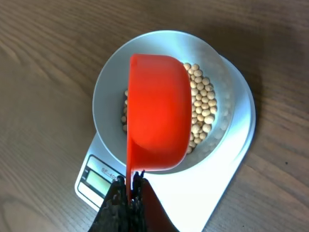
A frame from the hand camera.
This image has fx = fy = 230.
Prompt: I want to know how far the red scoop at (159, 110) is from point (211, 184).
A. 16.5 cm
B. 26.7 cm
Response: A

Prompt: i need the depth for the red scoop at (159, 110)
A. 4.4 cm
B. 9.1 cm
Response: B

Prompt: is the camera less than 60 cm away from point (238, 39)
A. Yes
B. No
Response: A

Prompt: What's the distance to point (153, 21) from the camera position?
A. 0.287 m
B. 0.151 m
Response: A

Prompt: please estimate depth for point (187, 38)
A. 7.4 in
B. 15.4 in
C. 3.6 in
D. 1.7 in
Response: A

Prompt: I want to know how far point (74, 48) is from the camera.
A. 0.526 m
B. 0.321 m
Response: B

